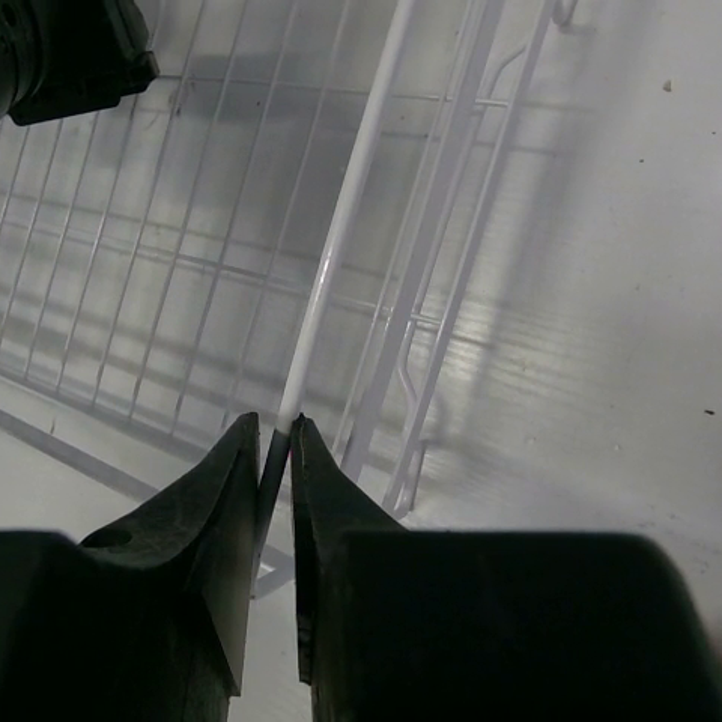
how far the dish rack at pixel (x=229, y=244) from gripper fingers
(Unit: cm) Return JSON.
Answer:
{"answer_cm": 18.7}
